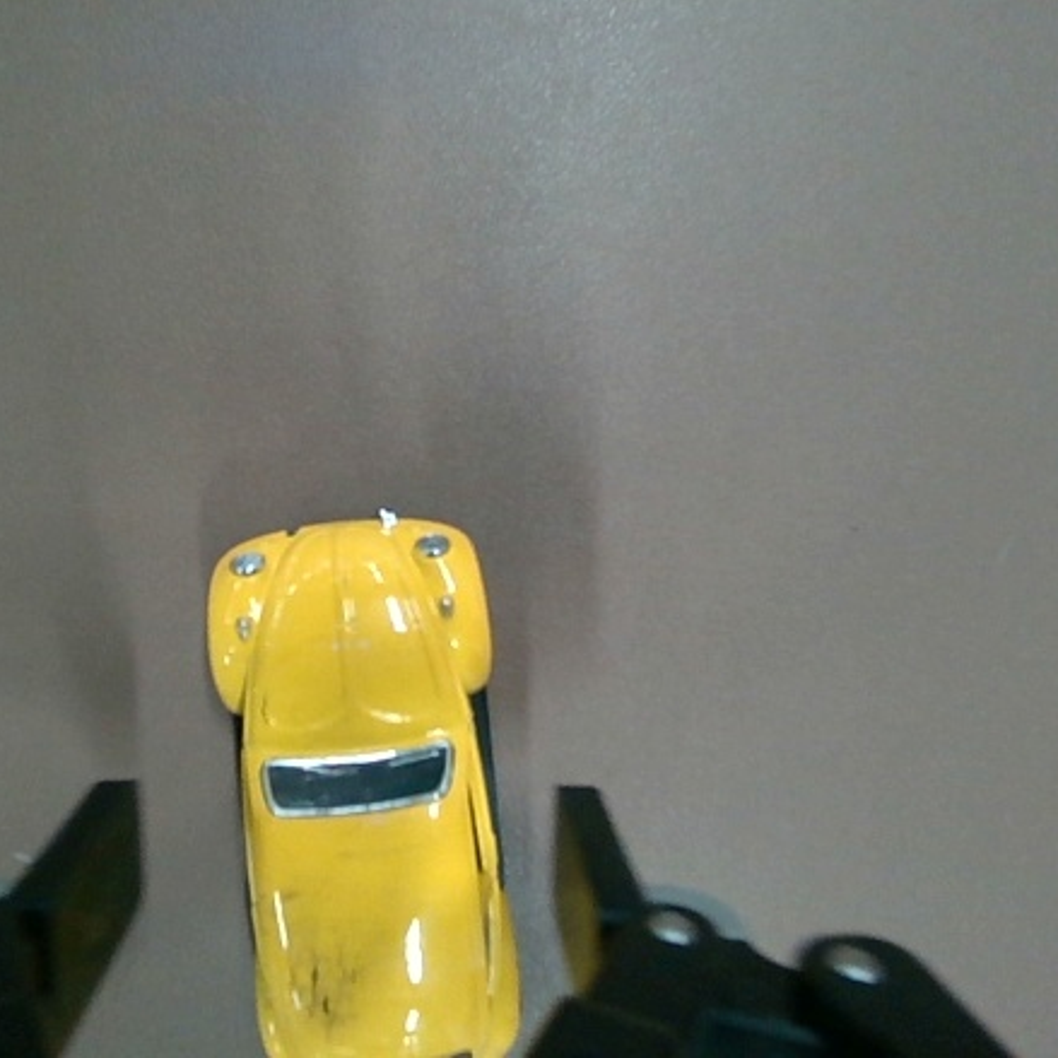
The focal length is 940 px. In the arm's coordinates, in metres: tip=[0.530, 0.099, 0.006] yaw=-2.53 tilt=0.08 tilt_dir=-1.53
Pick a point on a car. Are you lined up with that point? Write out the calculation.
Car: pixel (362, 806)
Where the gripper would land: (354, 822)
Gap right in the picture ≈ 0.002 m
Gap up in the picture ≈ 0.013 m
Picture right, in the arm's axes = (cos(yaw), sin(yaw)) = (cos(-2.53), sin(-2.53)) = (-0.819, -0.574)
Picture up, in the arm's axes = (-sin(yaw), cos(yaw)) = (0.574, -0.819)
Move = gap right × picture right + gap up × picture up = 0.002 × (-0.819, -0.574) + 0.013 × (0.574, -0.819) = (0.006, -0.012) m
Target = tip + move = (0.530, 0.099) + (0.006, -0.012) = (0.536, 0.087) m
Distance to move = √(0.006² + (-0.012)²) = 0.013 m
Lined up (within 0.02 m)? 0.013 < 0.02, so yes
